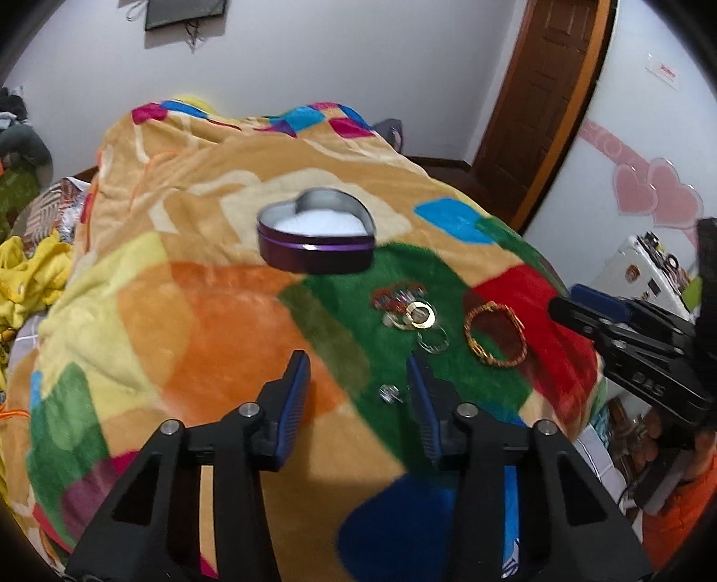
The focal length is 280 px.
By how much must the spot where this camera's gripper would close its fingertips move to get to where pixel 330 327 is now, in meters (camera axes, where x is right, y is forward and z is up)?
(-0.019, 0.051, 0.009)

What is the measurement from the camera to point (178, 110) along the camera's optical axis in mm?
454

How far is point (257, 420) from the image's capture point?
73mm

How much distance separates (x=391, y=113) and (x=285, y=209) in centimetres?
166.1

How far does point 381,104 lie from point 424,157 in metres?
0.61

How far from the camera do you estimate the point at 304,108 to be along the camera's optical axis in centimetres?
69.6

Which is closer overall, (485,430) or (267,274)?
(485,430)

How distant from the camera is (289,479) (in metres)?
0.10

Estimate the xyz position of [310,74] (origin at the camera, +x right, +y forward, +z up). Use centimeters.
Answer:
(-25.6, 112.0, 113.2)

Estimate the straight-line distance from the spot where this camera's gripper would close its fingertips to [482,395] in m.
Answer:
0.09

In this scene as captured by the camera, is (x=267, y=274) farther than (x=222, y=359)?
Yes

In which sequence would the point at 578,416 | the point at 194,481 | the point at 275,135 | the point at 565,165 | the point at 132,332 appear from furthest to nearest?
the point at 565,165
the point at 275,135
the point at 578,416
the point at 132,332
the point at 194,481

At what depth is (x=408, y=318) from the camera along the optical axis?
19.5 cm

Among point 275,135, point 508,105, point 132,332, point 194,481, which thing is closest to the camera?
point 194,481

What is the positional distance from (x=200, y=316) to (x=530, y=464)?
0.16 m

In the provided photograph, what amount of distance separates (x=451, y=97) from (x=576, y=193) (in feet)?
3.97

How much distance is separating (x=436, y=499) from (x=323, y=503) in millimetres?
56

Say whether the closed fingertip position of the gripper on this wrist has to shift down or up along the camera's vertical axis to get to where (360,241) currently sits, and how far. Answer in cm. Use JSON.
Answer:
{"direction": "up", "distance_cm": 7.1}

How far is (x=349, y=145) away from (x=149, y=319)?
0.67 metres

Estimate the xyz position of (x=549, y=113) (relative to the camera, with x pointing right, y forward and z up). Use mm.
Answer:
(1246, 1201, 1143)

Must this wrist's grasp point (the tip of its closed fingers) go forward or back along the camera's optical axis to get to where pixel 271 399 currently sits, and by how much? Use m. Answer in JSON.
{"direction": "back", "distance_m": 0.045}

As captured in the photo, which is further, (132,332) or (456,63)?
(456,63)

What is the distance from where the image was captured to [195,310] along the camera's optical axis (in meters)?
0.14

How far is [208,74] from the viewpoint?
2.885ft

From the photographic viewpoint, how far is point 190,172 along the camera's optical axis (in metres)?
0.30

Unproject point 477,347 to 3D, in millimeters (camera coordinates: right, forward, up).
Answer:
(84, 178, -41)

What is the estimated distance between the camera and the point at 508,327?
202 millimetres
